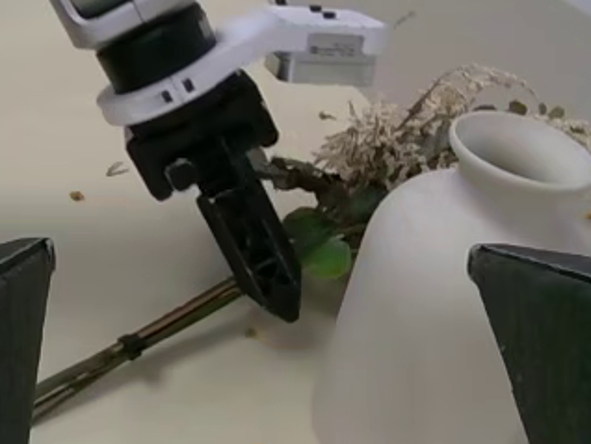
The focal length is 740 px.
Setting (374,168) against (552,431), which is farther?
(374,168)

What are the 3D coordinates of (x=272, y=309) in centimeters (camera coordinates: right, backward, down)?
(-1.1, -32.5, 3.8)

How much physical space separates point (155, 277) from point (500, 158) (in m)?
0.178

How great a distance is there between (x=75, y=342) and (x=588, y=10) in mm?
735

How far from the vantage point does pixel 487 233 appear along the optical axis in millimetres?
233

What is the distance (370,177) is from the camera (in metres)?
0.357

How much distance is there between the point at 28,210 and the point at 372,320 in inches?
8.39

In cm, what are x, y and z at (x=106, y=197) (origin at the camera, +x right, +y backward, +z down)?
(-10.6, -40.2, -1.4)

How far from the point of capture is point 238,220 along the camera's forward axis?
30.7 centimetres

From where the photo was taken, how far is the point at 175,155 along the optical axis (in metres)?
0.295

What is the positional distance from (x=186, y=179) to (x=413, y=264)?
0.105 meters

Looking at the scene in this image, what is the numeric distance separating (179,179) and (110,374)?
0.285 feet

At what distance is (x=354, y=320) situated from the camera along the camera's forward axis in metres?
0.262

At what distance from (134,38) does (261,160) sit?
0.266ft

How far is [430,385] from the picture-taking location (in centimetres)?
24.9

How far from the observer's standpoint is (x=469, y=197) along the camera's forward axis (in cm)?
23.8

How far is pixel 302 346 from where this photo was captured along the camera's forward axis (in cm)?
34.4

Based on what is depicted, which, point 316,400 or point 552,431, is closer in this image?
point 552,431

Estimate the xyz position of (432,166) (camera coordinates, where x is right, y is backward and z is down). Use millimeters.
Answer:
(64, -356, -27)

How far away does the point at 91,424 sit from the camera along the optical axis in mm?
284
